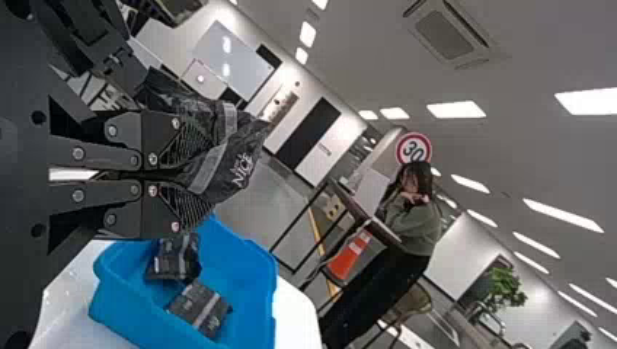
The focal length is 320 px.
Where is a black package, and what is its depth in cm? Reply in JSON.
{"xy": [200, 307], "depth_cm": 45.6}
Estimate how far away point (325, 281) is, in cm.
360.5
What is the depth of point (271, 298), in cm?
53.7
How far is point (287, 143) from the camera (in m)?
7.26
